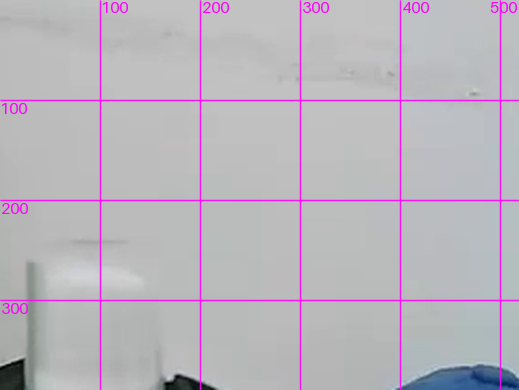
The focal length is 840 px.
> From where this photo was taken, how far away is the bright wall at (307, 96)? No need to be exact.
Its depth is about 47 centimetres.
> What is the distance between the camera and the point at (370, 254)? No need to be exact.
It's roughly 45 centimetres from the lens.
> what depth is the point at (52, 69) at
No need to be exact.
Looks like 59 centimetres.
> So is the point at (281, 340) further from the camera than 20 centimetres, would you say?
Yes.
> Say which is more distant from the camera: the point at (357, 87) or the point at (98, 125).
The point at (98, 125) is more distant.
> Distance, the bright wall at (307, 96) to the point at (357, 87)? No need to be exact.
3 centimetres
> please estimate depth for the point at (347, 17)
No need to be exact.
About 45 centimetres.
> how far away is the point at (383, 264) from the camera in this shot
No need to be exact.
About 45 centimetres.
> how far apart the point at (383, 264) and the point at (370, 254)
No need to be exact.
Best guess: 1 centimetre.
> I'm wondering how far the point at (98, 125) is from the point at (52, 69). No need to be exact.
The distance is about 6 centimetres.
